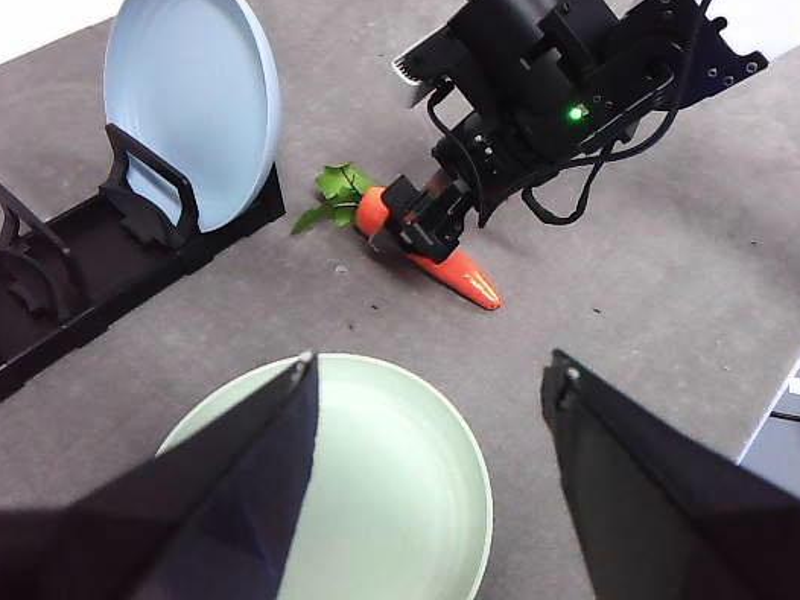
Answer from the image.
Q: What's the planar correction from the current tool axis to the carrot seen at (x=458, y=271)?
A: Move 0.7 inches right and 5.3 inches down.
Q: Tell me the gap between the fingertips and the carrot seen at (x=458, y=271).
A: It measures 15.1 inches.
